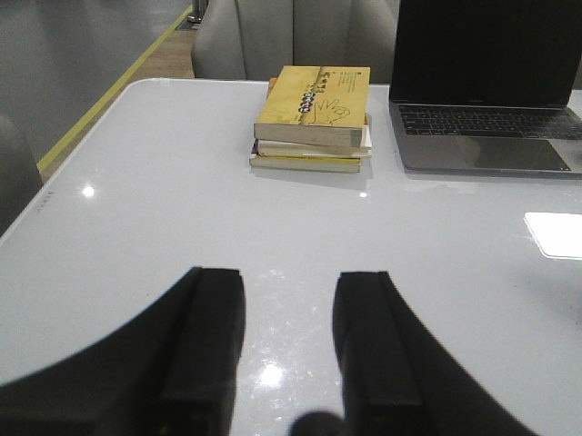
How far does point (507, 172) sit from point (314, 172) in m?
0.26

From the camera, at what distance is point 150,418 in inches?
2.83

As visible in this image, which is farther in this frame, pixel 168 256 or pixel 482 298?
pixel 168 256

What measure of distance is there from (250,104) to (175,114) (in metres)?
0.13

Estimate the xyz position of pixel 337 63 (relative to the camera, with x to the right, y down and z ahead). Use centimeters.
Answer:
(11.4, -33.3, 110.5)

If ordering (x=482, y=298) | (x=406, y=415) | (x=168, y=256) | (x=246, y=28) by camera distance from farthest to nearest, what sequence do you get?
(x=246, y=28), (x=168, y=256), (x=482, y=298), (x=406, y=415)

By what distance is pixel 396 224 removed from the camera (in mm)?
527

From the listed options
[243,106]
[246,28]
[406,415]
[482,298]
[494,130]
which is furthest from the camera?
[246,28]

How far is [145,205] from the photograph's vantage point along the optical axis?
1.812 ft

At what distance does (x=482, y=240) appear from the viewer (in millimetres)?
506

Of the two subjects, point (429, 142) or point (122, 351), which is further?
point (429, 142)

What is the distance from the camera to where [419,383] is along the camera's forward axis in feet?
0.24

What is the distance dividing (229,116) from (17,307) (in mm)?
427

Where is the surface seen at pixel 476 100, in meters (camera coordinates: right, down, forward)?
(0.315, -0.167, 0.768)

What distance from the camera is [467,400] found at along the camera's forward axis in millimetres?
70

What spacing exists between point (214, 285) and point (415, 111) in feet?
2.29

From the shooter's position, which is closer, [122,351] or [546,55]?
[122,351]

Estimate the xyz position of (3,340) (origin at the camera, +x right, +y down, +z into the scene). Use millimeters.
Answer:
(-256, 126, 398)

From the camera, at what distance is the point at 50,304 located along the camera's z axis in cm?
43.0

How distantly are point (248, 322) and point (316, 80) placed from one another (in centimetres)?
42.4

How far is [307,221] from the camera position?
1.746 feet

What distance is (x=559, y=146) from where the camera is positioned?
2.151 ft

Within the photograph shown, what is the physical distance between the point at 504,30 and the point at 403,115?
0.20 metres
